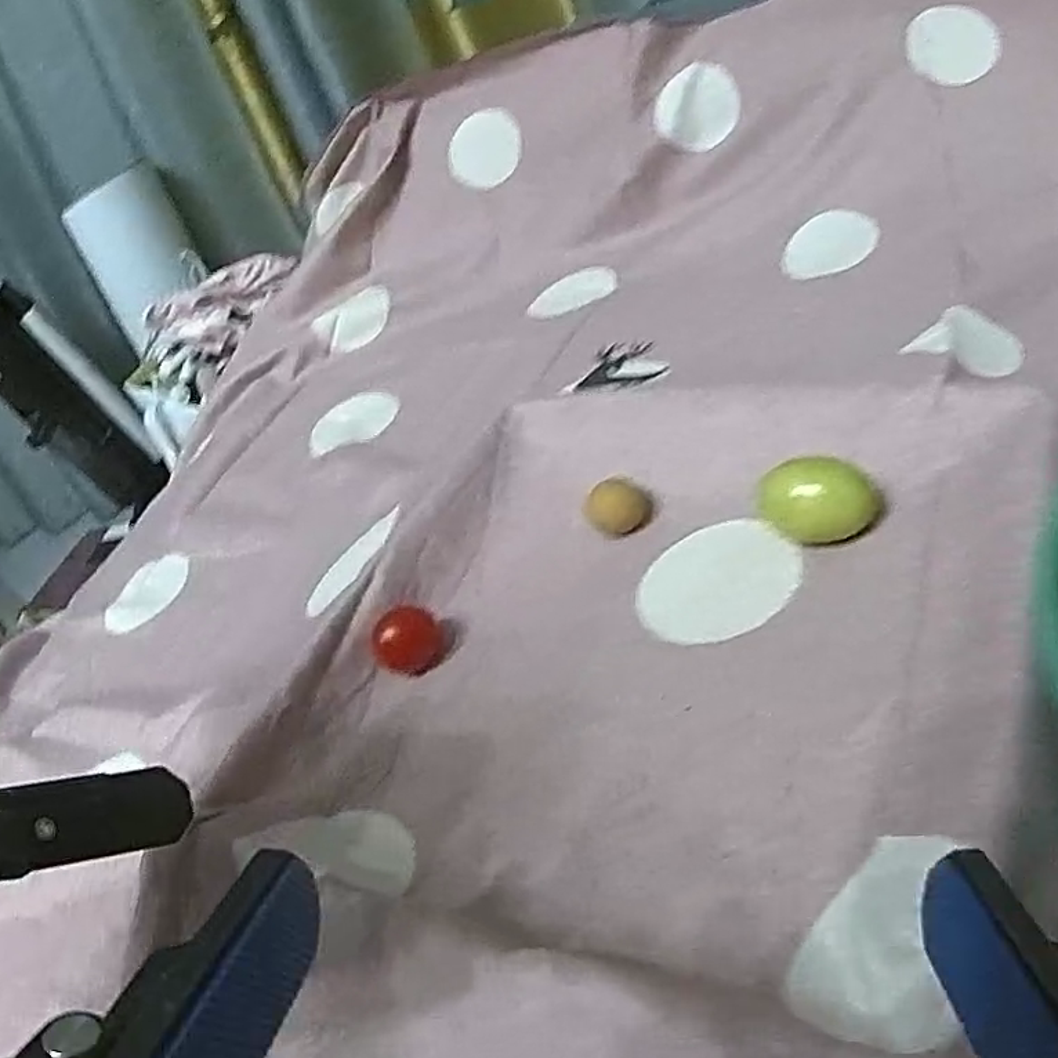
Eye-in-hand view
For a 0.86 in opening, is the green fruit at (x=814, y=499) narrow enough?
no
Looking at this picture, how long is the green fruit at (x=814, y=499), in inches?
1.9 in
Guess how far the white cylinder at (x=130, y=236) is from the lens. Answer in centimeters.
100.0 cm
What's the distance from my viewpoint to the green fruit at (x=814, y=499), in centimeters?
32.4 cm
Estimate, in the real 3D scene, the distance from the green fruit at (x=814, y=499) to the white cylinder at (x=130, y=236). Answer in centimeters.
118.6 cm
